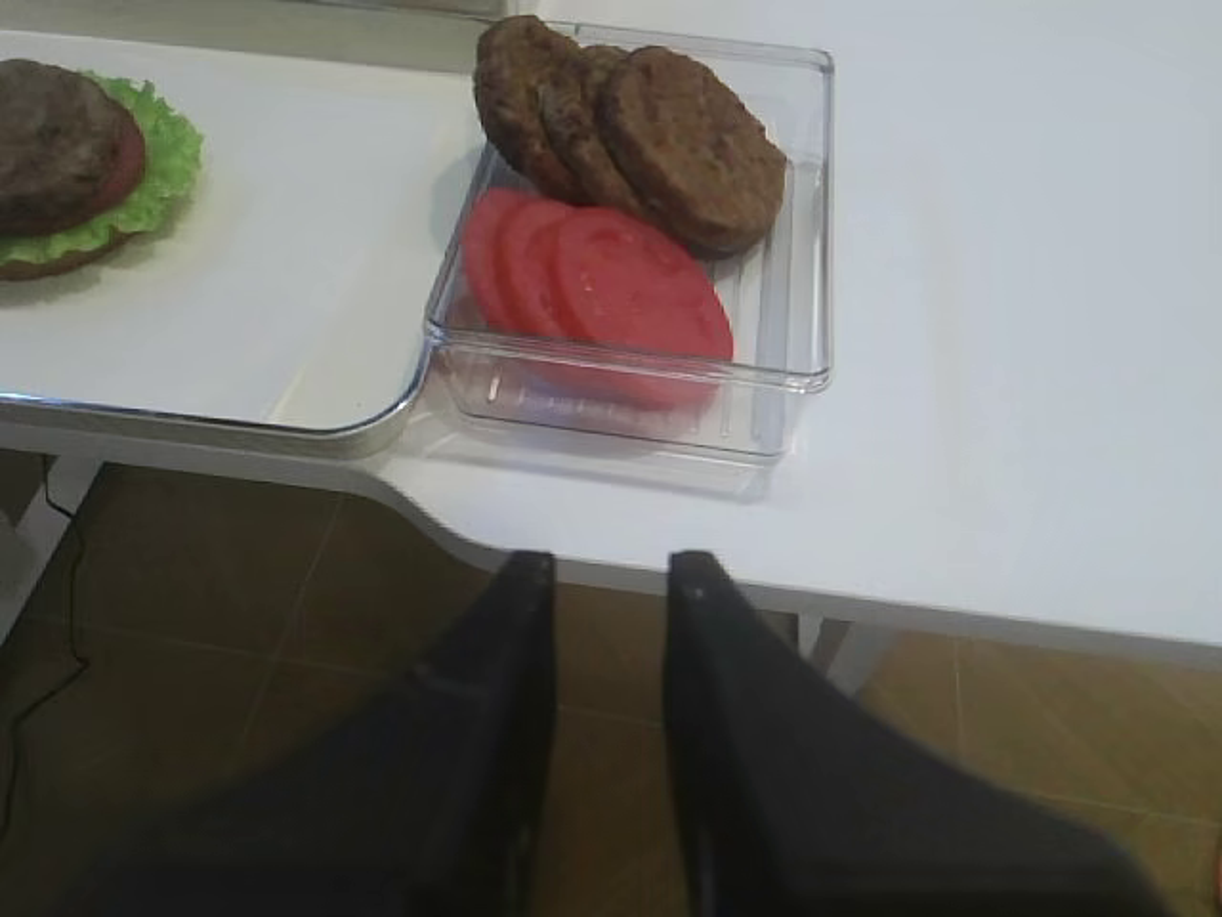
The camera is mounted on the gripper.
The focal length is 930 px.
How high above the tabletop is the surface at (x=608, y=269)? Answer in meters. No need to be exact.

roughly 0.04 m

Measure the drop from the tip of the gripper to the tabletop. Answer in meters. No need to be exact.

roughly 0.16 m

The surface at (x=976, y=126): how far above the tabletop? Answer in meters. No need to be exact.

roughly 0.00 m

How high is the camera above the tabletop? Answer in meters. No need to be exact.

roughly 0.27 m

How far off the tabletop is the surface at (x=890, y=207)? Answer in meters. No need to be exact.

roughly 0.00 m

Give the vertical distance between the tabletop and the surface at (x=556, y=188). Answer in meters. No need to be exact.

roughly 0.04 m

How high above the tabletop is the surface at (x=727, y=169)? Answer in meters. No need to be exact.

roughly 0.03 m

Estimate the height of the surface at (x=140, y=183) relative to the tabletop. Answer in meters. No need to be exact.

roughly 0.02 m

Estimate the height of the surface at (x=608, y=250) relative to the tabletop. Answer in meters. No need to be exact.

roughly 0.04 m

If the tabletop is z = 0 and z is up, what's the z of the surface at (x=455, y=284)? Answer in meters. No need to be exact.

roughly 0.04 m

